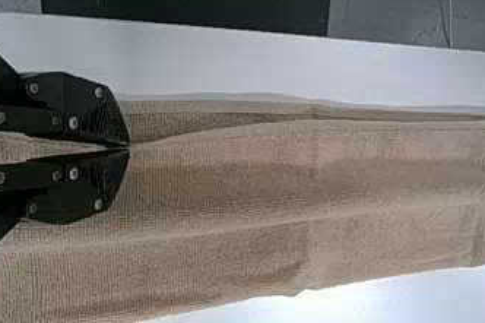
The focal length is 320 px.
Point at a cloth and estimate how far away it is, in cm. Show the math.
Pixel: (285, 198)
Edge pixels: (247, 103), (247, 297)
Apparent span = 297 − 103 = 194 px
Physical span ≈ 15.1 cm
Depth = focal length × physical span / apparent span = 320 × 15.1 / 194 = 24.9 cm
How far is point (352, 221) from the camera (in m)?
0.266
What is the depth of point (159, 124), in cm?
22.1
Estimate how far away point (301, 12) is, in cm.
65.2
